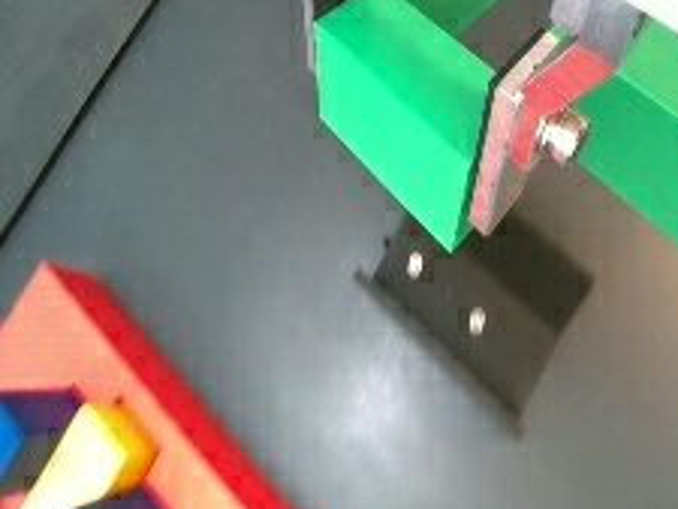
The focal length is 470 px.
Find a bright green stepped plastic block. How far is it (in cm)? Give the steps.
Location: (399, 85)
Opposite edges: (318, 37), (488, 65)
Apparent span = sqrt((488 - 318)^2 + (65 - 37)^2) = 172 px
Physical span ≈ 5.6 cm
Depth = focal length * physical span / apparent span = 470 * 5.6 / 172 = 15.3 cm
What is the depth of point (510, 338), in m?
0.312
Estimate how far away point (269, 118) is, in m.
0.380
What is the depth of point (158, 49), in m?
0.410
